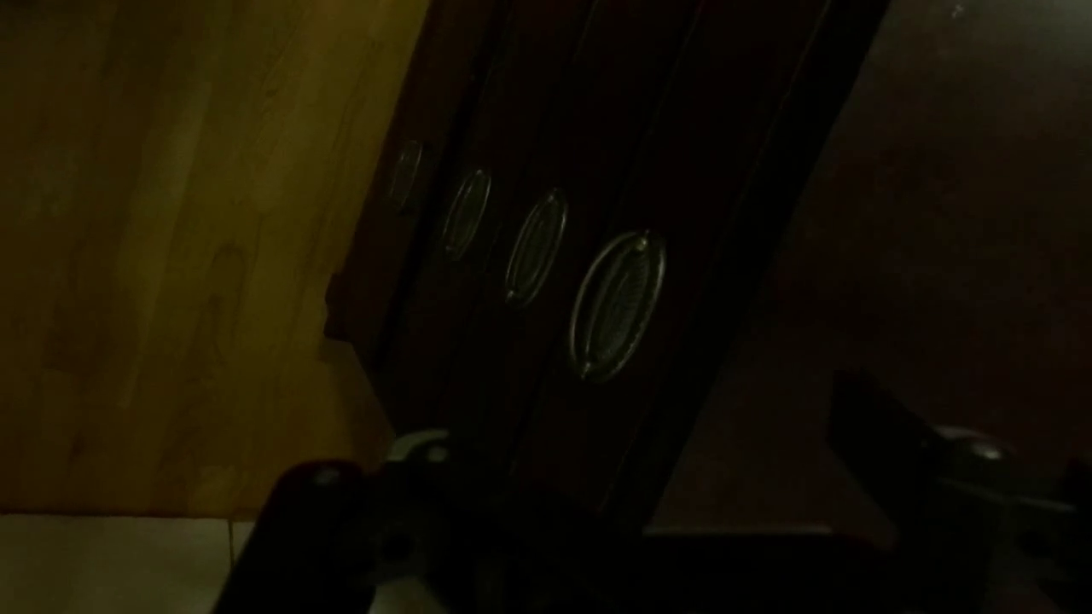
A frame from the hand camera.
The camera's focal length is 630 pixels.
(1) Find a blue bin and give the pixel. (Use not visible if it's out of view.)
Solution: not visible
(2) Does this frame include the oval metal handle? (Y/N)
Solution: Y
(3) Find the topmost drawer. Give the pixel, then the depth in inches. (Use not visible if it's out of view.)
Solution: (678, 205), 14.7 inches
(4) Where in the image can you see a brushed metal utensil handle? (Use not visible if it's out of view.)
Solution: not visible
